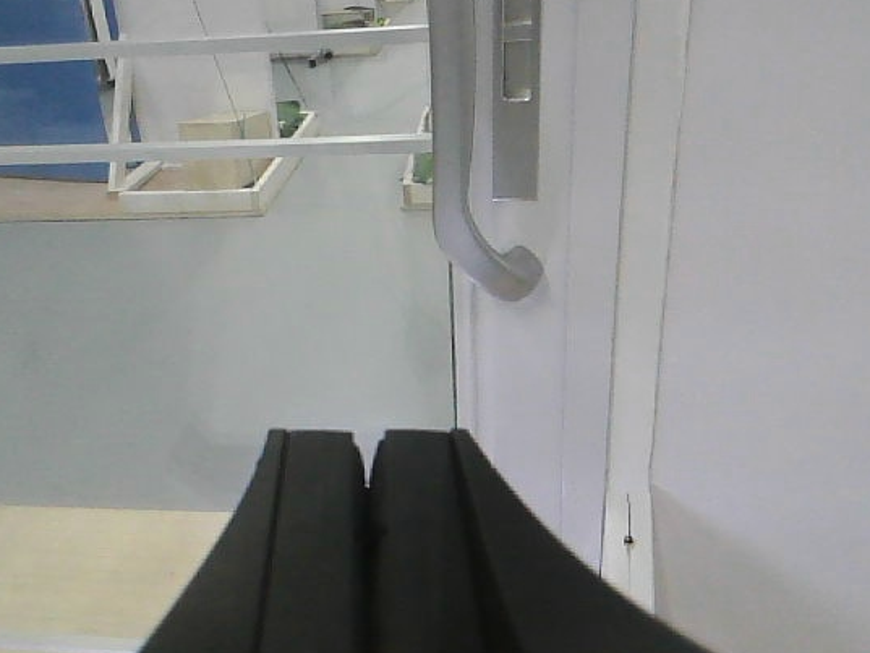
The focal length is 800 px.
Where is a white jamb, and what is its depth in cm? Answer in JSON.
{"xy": [631, 235], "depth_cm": 51.1}
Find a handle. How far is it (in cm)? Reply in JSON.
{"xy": [454, 123], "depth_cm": 43.7}
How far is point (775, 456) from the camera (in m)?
0.57
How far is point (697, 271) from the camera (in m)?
0.52
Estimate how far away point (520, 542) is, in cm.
8.7
